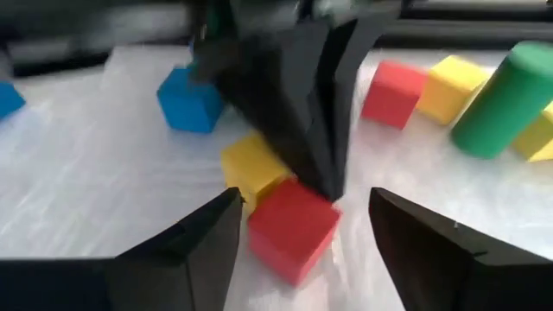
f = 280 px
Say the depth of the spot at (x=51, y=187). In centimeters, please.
15.5 cm.
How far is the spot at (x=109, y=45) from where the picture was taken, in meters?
0.074 m.
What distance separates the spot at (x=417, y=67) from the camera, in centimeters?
23.6 cm.
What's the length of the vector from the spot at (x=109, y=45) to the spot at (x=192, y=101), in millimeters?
87 mm.
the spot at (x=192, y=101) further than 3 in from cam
Yes.
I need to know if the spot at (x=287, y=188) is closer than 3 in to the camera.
No.
